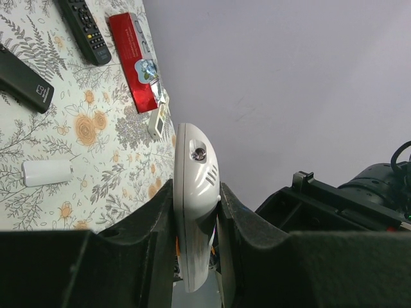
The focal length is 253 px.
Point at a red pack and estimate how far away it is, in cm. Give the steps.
Position in the image: (134, 57)
Opposite edges: (122, 66), (152, 57)
Apparent size = √((152 - 122)² + (66 - 57)²) = 31 px
Real size ≈ 6.2 cm
Depth = focal length × real size / apparent size = 253 × 6.2 / 31 = 50.6 cm
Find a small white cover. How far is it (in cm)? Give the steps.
Position in the image: (45, 172)
Opposite edges: (23, 173), (72, 171)
Apparent size = √((72 - 23)² + (173 - 171)²) = 49 px
Real size ≈ 5.6 cm
Depth = focal length × real size / apparent size = 253 × 5.6 / 49 = 28.9 cm
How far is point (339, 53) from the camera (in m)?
0.63
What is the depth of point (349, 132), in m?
0.69
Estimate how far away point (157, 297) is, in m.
0.08
